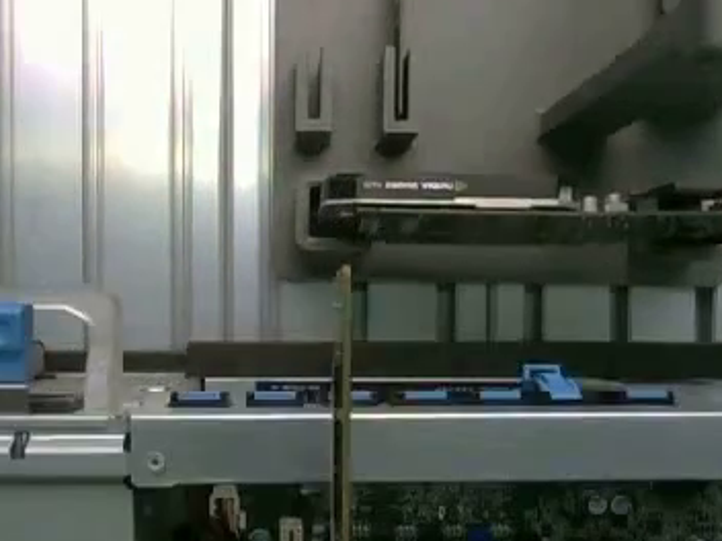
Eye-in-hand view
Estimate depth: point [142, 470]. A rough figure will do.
19 centimetres
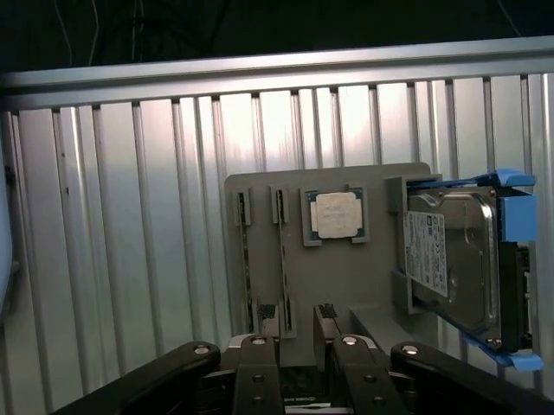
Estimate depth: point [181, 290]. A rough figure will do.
34 centimetres
